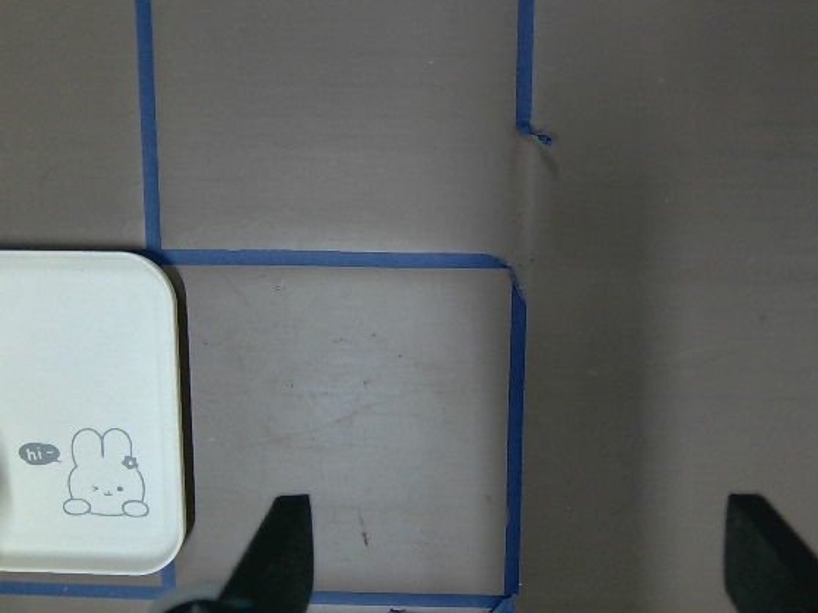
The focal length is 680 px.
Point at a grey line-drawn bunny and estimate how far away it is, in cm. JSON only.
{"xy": [106, 480], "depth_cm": 46.8}
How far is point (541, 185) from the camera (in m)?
0.44
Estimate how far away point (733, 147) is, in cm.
43.2
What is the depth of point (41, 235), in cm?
44.8
